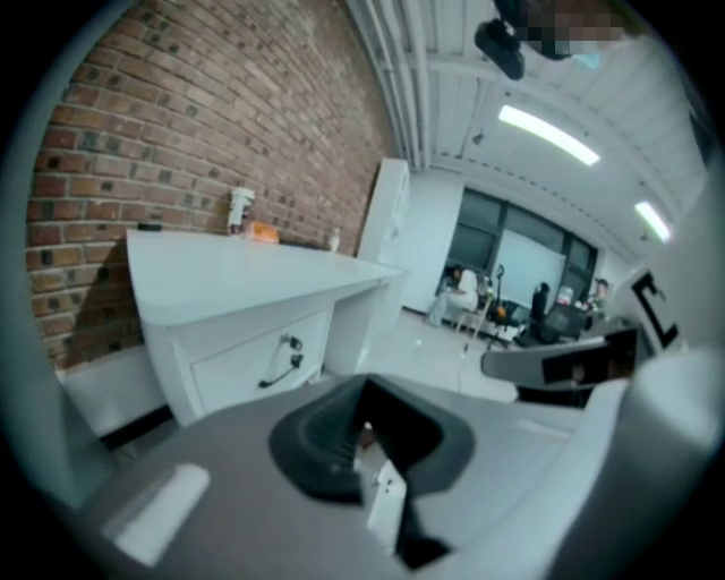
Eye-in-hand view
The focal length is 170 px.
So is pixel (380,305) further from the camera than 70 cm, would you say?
yep
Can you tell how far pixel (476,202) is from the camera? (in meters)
approx. 2.64 m
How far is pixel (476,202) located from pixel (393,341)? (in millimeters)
approx. 2975 mm
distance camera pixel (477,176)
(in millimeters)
approx. 2216 mm
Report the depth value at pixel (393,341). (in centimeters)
approx. 170 cm
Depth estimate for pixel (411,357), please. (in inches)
approx. 59 in
